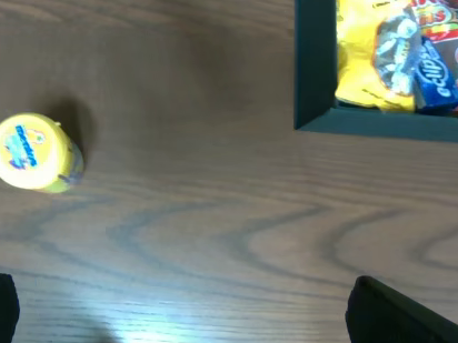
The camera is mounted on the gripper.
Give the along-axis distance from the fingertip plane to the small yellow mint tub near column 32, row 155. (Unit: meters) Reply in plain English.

The forward distance from the fingertips along the gripper's pointing direction to the small yellow mint tub is 0.166 m.

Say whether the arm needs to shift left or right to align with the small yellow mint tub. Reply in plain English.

Measured against the claw, the small yellow mint tub lies left.

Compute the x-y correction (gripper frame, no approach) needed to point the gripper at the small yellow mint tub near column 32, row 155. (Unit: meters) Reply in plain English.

In the gripper frame, pointing the fingers straight at the small yellow mint tub near column 32, row 155 calls for a shift of 0.105 m left and 0.035 m down.

